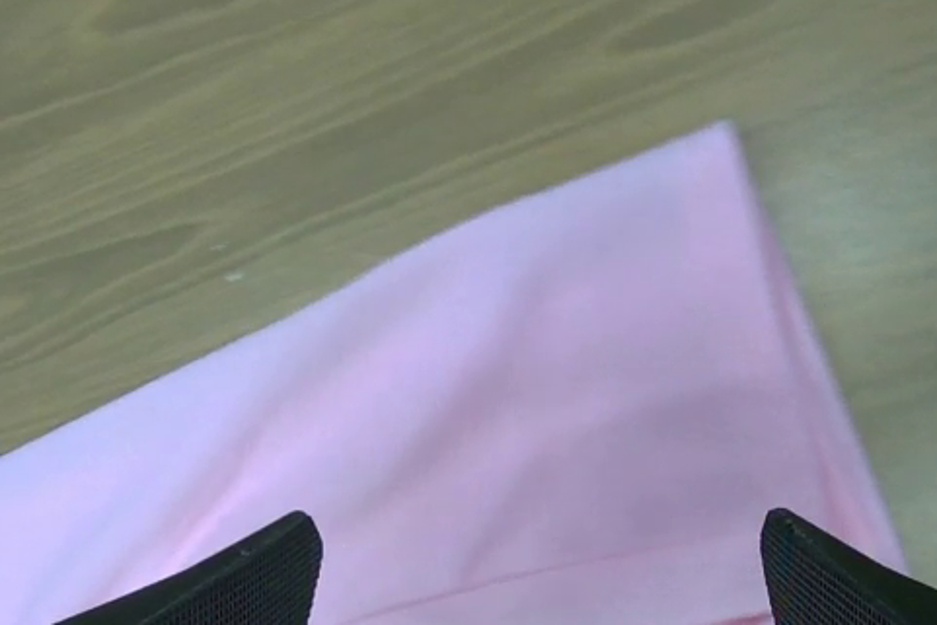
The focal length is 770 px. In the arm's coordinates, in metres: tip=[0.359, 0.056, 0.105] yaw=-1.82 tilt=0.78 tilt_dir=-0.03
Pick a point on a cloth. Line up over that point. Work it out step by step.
Cloth: pixel (542, 427)
Spot straight below the gripper: (609, 456)
Gap right in the image ≈ -0.021 m
Gap up in the image ≈ 0.009 m
Image right, in the arm's axes = (cos(yaw), sin(yaw)) = (cos(-1.82), sin(-1.82)) = (-0.247, -0.969)
Image up, in the arm's axes = (-sin(yaw), cos(yaw)) = (0.969, -0.247)
Move = gap right × image right + gap up × image up = -0.021 × (-0.247, -0.969) + 0.009 × (0.969, -0.247) = (0.014, 0.018) m
Goal = tip + move = (0.359, 0.056) + (0.014, 0.018) = (0.373, 0.074) m
Length of the move = √(0.014² + 0.018²) = 0.023 m
Lined up to begin with (within 0.02 m)? 0.023 ≥ 0.02, so no
